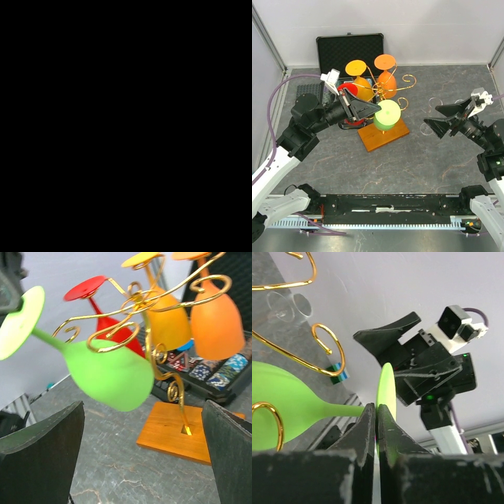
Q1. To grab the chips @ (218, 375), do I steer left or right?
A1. Right.

